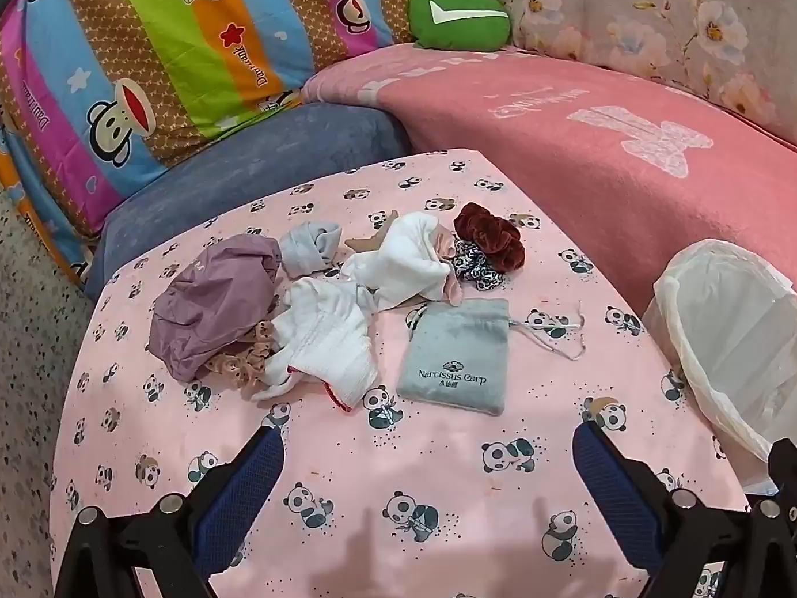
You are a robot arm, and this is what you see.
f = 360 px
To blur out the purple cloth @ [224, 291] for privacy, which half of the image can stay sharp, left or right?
Right.

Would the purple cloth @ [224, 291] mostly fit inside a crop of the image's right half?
No.

